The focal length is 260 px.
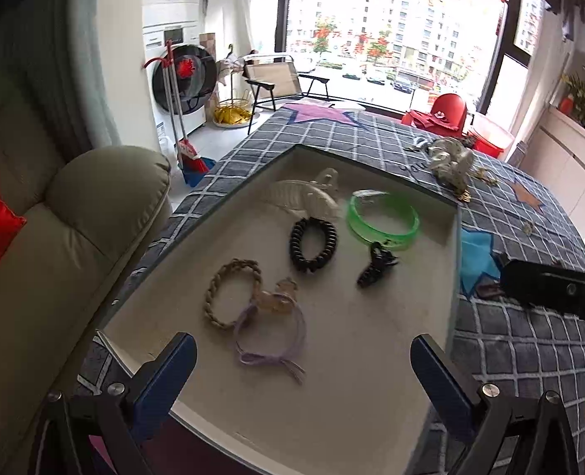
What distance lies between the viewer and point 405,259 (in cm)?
22.3

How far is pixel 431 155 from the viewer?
36.6cm

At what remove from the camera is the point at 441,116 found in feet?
4.916

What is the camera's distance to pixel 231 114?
1838 millimetres

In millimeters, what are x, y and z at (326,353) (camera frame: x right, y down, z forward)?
(23, 79, 161)

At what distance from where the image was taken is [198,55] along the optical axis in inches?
50.79

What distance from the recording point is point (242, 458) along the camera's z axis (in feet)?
0.297

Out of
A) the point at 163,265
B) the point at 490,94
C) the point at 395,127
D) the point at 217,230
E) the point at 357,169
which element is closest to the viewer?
the point at 163,265

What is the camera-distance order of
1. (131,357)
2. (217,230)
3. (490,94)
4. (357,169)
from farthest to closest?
(490,94) → (357,169) → (217,230) → (131,357)

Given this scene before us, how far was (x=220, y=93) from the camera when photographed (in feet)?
5.969

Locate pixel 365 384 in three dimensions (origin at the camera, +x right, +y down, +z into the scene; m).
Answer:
(0.048, 0.097, 0.145)

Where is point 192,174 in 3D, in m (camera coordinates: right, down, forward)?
(-0.511, -0.331, 1.214)

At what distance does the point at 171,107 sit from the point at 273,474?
126.0 centimetres

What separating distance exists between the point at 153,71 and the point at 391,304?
1.639 metres

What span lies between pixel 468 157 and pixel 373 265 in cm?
27.2

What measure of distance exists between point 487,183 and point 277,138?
1.286ft

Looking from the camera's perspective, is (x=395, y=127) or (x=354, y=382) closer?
(x=354, y=382)

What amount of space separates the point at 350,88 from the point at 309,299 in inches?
88.20

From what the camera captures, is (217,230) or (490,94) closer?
(217,230)

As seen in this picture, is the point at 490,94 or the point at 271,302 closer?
the point at 271,302

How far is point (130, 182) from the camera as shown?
41.8 centimetres

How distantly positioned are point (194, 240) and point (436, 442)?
24.3cm

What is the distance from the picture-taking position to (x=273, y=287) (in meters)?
0.196
